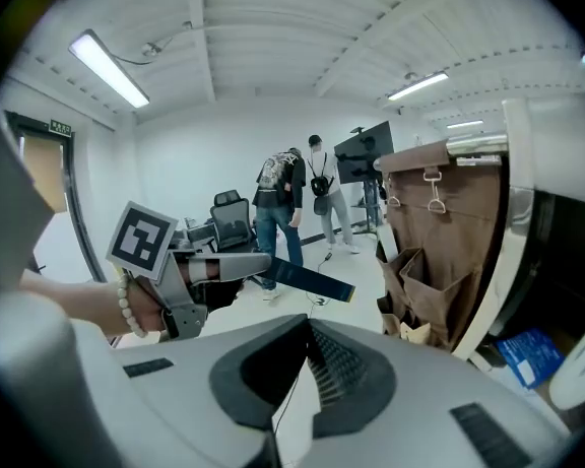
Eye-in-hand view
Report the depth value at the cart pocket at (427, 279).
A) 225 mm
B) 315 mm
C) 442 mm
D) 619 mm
A) 225 mm
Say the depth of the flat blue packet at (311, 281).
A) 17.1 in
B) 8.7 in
B) 8.7 in
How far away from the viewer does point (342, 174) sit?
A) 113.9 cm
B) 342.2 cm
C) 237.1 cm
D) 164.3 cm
C) 237.1 cm
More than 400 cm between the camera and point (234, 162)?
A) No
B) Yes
A) No
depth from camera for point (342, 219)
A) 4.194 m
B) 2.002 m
B) 2.002 m
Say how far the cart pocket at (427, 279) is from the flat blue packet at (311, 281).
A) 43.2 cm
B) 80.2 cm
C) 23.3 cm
C) 23.3 cm
